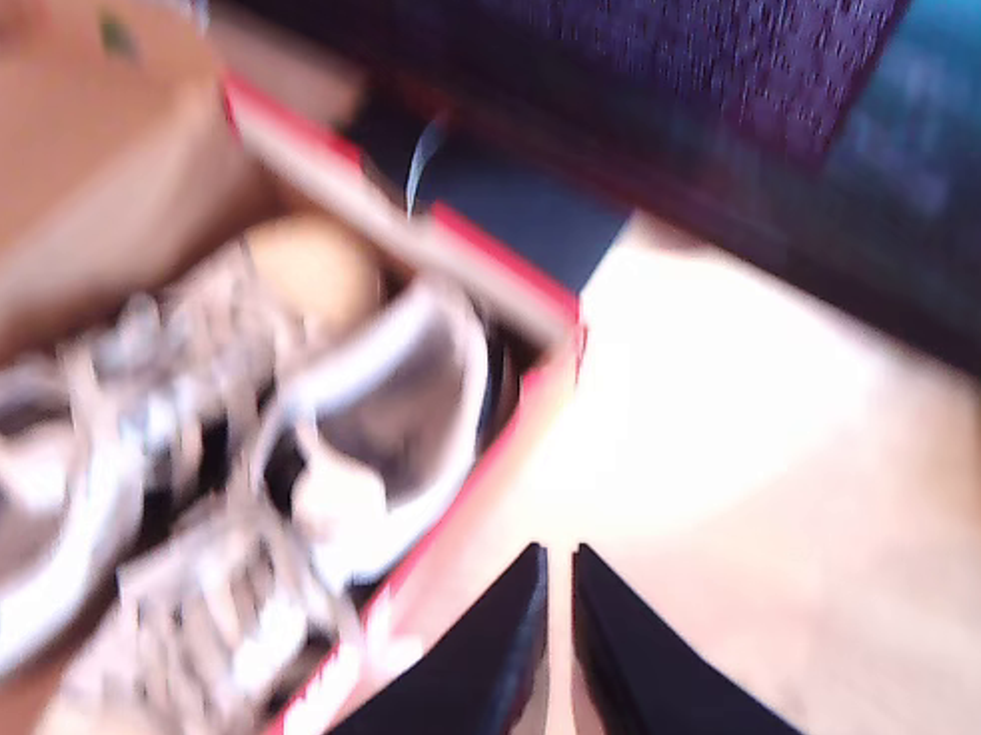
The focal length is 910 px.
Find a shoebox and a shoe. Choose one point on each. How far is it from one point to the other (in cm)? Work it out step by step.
Shoebox: pixel (84, 154), depth ≈ 39.9 cm
Shoe: pixel (360, 454), depth ≈ 39.3 cm
Gap across the image ≈ 17.8 cm
Depth gap = 39.9 − 39.3 = 0.6 cm
Total distance = √(gap across the image² + depth gap²) = √(17.8² + 0.6²) = 17.8 cm
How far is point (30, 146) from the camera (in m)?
0.426
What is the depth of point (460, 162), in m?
0.538
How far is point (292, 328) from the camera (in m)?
0.428
